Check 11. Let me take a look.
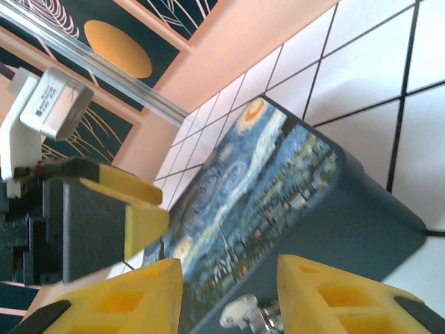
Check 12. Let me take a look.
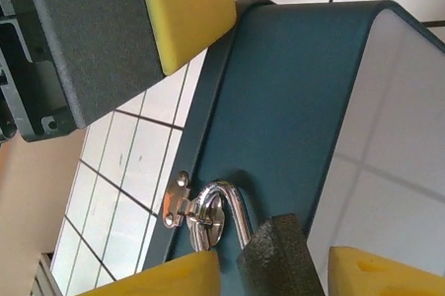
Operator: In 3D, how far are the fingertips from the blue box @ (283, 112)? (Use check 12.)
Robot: Approximately 4.8 cm.
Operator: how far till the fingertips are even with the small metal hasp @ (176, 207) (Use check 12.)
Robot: The small metal hasp @ (176, 207): 5.1 cm.
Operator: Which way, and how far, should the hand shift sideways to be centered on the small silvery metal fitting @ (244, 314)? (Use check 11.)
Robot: It's 0.9 cm to the right.
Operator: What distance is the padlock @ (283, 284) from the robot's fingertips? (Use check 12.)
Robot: It's 0.6 cm.
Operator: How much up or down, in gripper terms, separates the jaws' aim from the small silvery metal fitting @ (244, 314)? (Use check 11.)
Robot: I'd say 4.6 cm down.
